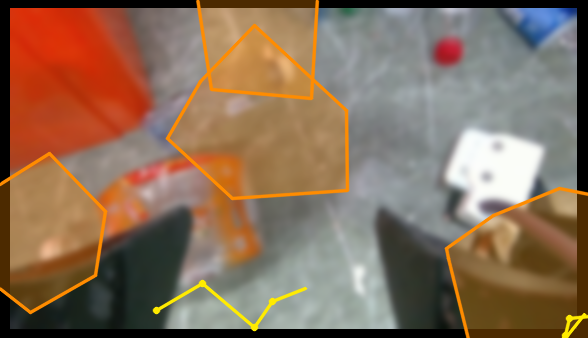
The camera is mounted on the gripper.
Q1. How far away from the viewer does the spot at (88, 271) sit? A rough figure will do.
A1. 0.08 meters

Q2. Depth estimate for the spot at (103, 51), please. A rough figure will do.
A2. 0.25 meters

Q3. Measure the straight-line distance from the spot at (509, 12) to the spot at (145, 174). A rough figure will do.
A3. 0.52 meters

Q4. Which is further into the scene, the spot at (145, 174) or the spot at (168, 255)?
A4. the spot at (145, 174)

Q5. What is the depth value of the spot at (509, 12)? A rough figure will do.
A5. 0.44 meters

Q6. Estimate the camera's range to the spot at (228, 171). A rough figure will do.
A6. 0.30 meters

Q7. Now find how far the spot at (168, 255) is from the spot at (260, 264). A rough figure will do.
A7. 0.23 meters

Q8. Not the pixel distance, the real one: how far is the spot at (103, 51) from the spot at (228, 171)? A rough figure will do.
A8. 0.14 meters

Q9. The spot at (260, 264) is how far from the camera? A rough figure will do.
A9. 0.34 meters

